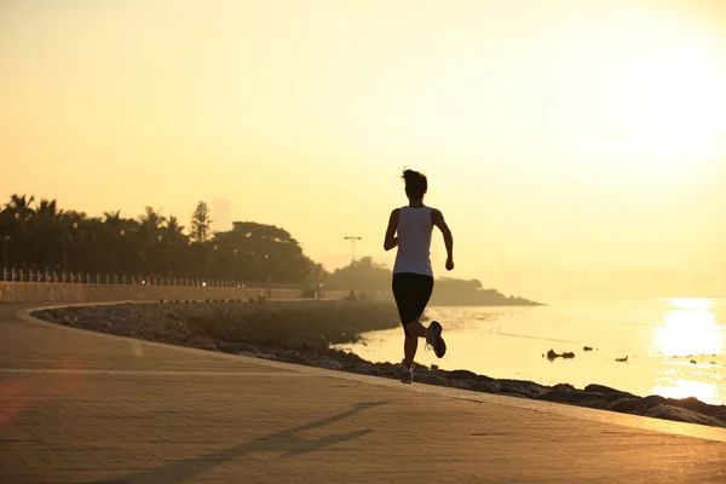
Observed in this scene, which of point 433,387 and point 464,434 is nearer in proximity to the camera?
point 464,434

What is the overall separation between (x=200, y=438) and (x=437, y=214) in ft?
12.2

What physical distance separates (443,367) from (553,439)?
4076 cm

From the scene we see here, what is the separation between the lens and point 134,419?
7754 millimetres

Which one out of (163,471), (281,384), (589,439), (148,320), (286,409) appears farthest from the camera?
(148,320)

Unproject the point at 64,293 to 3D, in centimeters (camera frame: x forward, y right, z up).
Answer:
(6712, -1919, -331)

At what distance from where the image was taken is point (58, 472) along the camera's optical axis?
17.7 ft

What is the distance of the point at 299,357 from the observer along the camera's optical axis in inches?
1097

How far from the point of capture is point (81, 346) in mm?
18141

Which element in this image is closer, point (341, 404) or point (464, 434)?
point (464, 434)

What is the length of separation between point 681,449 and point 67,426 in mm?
4156

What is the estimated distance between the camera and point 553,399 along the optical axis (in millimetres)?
17797

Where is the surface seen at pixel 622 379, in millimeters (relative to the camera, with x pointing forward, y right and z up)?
(48312, 12018, -6359)

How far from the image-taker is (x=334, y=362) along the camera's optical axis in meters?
27.8

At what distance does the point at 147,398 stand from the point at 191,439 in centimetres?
269

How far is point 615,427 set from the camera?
809 centimetres

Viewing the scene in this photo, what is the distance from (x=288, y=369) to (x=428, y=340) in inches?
186

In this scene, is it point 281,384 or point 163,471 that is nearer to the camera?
point 163,471

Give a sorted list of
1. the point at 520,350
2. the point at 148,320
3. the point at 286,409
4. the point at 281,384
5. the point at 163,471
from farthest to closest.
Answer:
the point at 520,350 → the point at 148,320 → the point at 281,384 → the point at 286,409 → the point at 163,471

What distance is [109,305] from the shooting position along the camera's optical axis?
59875 millimetres

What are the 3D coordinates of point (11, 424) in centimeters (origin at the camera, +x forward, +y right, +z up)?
(722, -243, -126)

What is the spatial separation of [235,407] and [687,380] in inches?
1681

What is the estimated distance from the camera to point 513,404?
9734 mm
